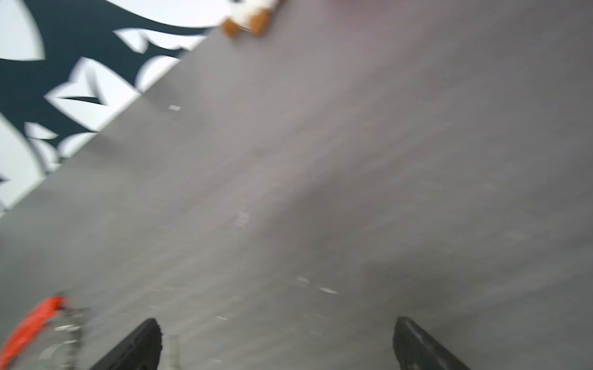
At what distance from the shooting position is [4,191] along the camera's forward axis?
0.473 meters

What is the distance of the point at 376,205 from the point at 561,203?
0.084 meters

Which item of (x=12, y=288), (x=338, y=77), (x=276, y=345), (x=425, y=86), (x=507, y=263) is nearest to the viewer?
(x=507, y=263)

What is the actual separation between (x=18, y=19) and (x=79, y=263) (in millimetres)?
330

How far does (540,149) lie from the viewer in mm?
140

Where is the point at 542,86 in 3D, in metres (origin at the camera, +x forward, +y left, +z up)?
(0.152, -0.140, 0.053)

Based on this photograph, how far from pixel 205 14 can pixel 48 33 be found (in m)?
0.226

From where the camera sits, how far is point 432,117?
0.562 feet

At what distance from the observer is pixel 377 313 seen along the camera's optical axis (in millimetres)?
137

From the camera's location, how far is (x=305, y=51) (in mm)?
255

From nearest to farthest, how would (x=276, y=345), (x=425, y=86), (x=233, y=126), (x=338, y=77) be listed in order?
(x=276, y=345) < (x=425, y=86) < (x=338, y=77) < (x=233, y=126)

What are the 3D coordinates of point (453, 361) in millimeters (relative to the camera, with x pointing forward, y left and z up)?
(65, -41, -43)

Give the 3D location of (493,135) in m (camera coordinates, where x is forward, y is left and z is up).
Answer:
(0.152, -0.114, 0.027)

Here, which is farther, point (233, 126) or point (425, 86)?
point (233, 126)

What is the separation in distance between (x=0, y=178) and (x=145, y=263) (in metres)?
0.518

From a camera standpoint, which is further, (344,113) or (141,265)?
(141,265)

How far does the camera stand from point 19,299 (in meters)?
0.310

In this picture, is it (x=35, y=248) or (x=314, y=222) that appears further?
(x=35, y=248)

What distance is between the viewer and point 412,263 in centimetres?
14.1

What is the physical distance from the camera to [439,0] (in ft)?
0.684

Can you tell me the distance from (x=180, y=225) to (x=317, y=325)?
0.160m

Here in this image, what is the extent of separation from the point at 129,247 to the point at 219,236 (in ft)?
0.416

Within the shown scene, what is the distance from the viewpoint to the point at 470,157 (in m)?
0.152
